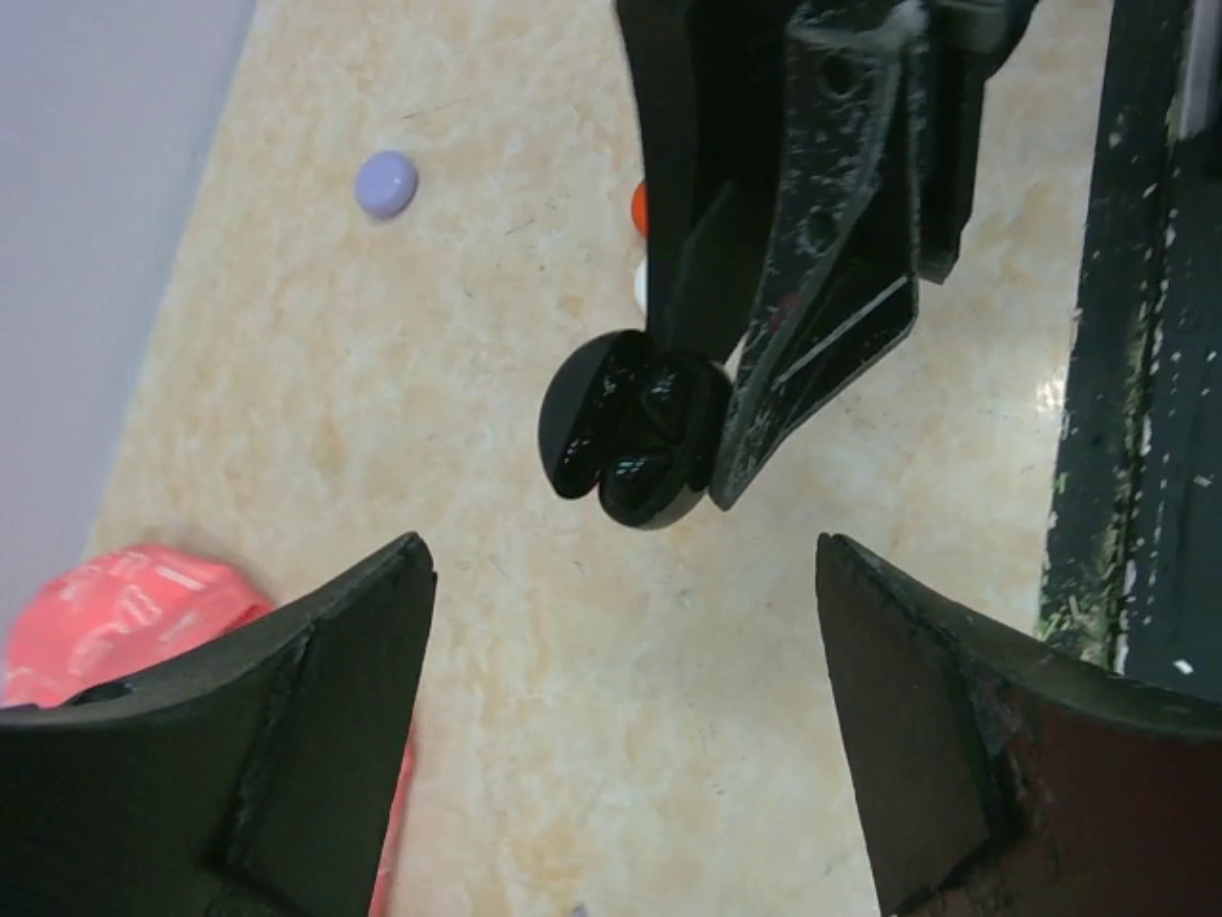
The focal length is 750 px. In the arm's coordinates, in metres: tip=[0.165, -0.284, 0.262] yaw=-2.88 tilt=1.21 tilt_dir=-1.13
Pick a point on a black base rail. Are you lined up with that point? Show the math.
Black base rail: pixel (1127, 383)
Spot straight below the gripper: (847, 634)
Offset right in the picture ≈ 0.136 m
Offset up in the picture ≈ 0.109 m
Picture right, in the arm's axes = (cos(yaw), sin(yaw)) = (cos(-2.88), sin(-2.88)) = (-0.966, -0.259)
Picture up, in the arm's axes = (-sin(yaw), cos(yaw)) = (0.259, -0.966)
Move = offset right * picture right + offset up * picture up = 0.136 * (-0.966, -0.259) + 0.109 * (0.259, -0.966) = (-0.103, -0.141) m
Target = tip + move = (0.165, -0.284) + (-0.103, -0.141) = (0.062, -0.425) m
Distance to move = sqrt((-0.103)^2 + (-0.141)^2) = 0.175 m
Lined up (within 0.02 m)? 0.175 >= 0.02, so no
